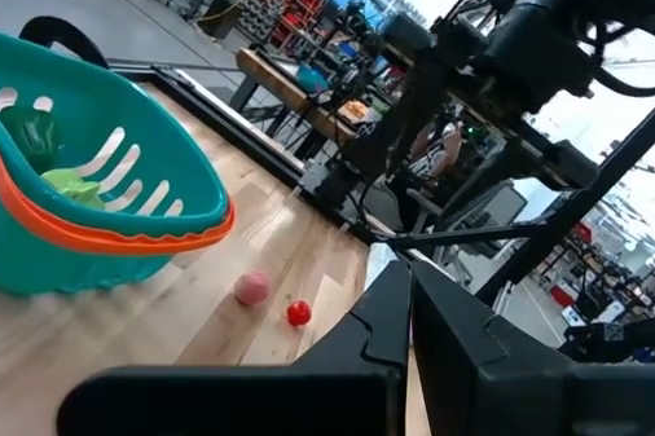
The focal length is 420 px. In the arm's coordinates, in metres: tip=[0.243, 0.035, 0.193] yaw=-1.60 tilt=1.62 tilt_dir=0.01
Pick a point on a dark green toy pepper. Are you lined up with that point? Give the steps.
Dark green toy pepper: pixel (29, 123)
Going straight down, the gripper lands: below the image
Error right in the image ≈ -0.256 m
Error up in the image ≈ 0.257 m
Image right, in the arm's axes = (cos(yaw), sin(yaw)) = (cos(-1.60), sin(-1.60)) = (-0.029, -1.000)
Image up, in the arm's axes = (-sin(yaw), cos(yaw)) = (1.000, -0.029)
Move = error right · image right + error up · image up = -0.256 · (-0.029, -1.000) + 0.257 · (1.000, -0.029) = (0.264, 0.249) m
Target = tip + move = (0.243, 0.035) + (0.264, 0.249) = (0.507, 0.284) m
Length of the move = √(0.264² + 0.249²) = 0.363 m
Lined up (within 0.02 m)? 0.363 ≥ 0.02, so no
